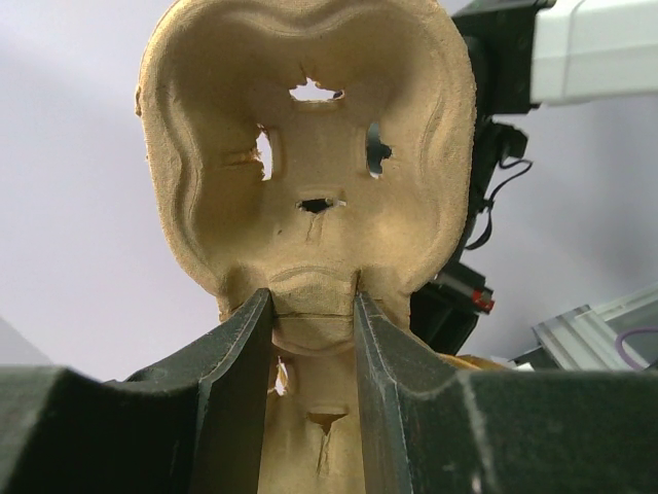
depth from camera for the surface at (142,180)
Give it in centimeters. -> About 55.1 cm.
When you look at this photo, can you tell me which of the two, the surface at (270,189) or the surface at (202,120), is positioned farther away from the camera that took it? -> The surface at (270,189) is farther.
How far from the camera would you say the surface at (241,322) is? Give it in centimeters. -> Maybe 11.1 cm.
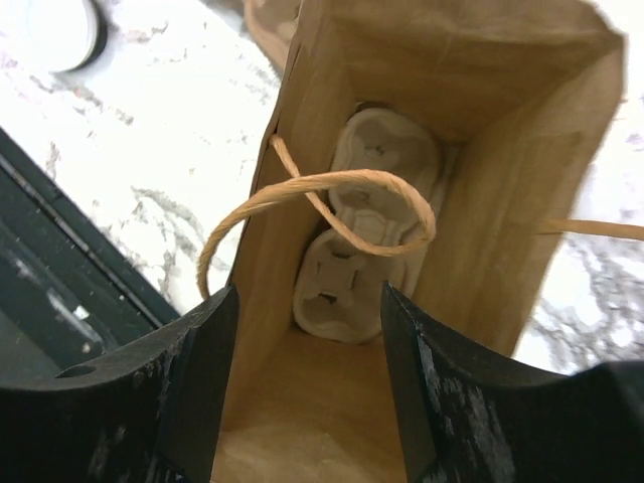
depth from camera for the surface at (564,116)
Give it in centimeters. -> About 19.5 cm.
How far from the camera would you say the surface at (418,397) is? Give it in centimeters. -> Maybe 9.2 cm.
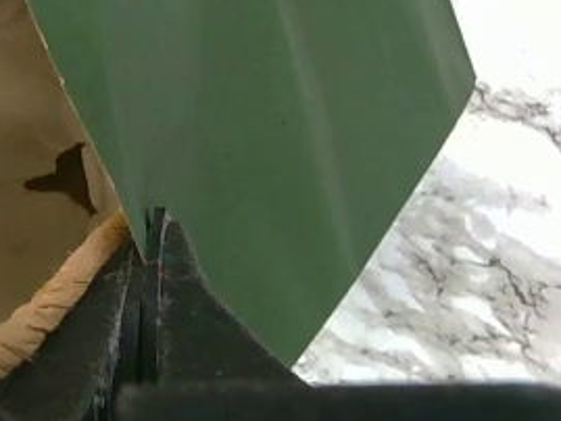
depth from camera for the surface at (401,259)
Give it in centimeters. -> About 40.4 cm.
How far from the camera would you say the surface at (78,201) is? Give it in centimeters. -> Maybe 25.1 cm.
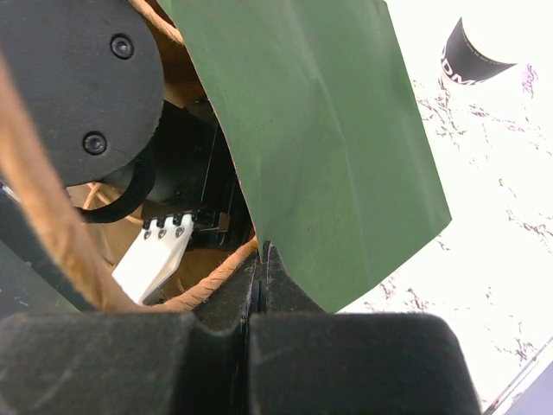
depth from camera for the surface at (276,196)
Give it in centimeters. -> About 13.8 cm.
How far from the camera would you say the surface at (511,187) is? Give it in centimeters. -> Maybe 39.8 cm.
